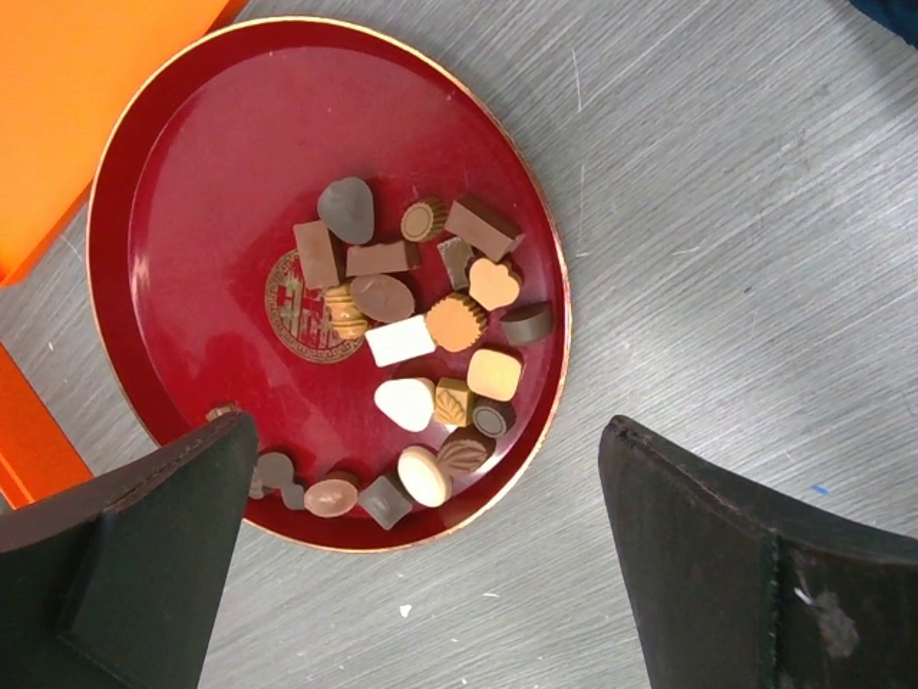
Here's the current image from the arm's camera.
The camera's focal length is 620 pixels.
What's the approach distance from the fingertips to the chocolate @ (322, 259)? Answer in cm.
17 cm more.
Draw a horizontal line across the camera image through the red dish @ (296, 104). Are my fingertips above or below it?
In the camera image, the fingertips are below the red dish @ (296, 104).
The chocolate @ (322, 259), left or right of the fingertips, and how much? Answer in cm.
About 6 cm left.
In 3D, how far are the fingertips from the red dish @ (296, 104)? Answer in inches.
Estimated at 10 in.
